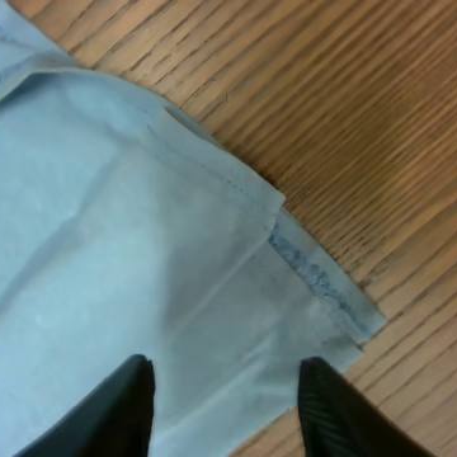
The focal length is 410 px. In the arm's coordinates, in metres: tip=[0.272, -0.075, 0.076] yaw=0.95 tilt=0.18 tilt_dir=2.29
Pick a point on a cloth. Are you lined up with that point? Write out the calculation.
Cloth: at (57, 240)
Where the gripper would land: (217, 258)
Gap right in the image ~ -0.068 m
Gap up in the image ~ 0.008 m
Image right, in the arm's axes = (cos(yaw), sin(yaw)) = (cos(0.95), sin(0.95)) = (0.582, 0.813)
Image up, in the arm's axes = (-sin(yaw), cos(yaw)) = (-0.813, 0.582)
Move = gap right * image right + gap up * image up = -0.068 * (0.582, 0.813) + 0.008 * (-0.813, 0.582) = (-0.046, -0.051) m
Target = tip + move = (0.272, -0.075) + (-0.046, -0.051) = (0.226, -0.126) m
Distance to move = sqrt((-0.046)**2 + (-0.051)**2) = 0.069 m
Lined up (within 0.02 m)? 0.069 >= 0.02, so no
